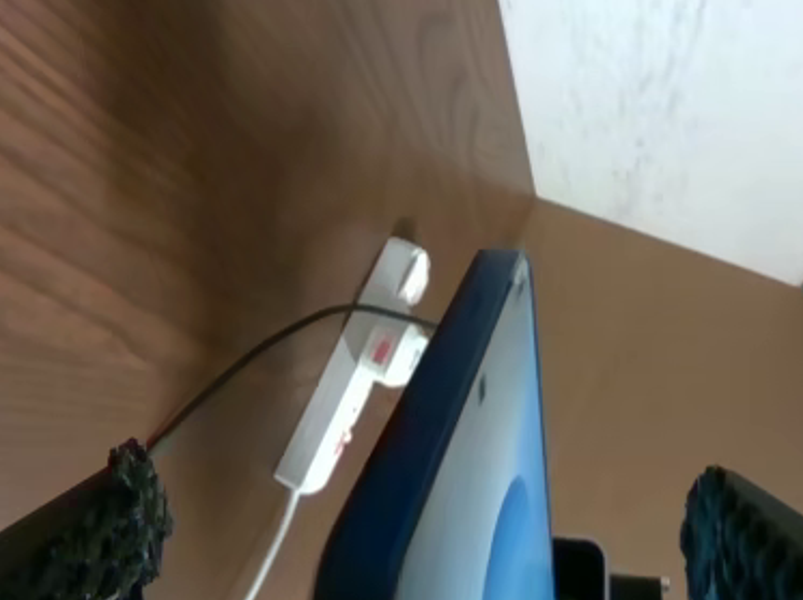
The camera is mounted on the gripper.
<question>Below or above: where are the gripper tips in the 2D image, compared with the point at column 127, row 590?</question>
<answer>Above.</answer>
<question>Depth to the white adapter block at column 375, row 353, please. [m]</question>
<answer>0.518 m.</answer>
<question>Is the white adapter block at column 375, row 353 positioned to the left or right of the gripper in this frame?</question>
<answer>Left.</answer>
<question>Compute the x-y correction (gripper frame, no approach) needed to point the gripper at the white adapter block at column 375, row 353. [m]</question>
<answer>Left: 0.038 m, then down: 0.219 m.</answer>
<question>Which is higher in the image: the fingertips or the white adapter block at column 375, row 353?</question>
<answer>The white adapter block at column 375, row 353.</answer>
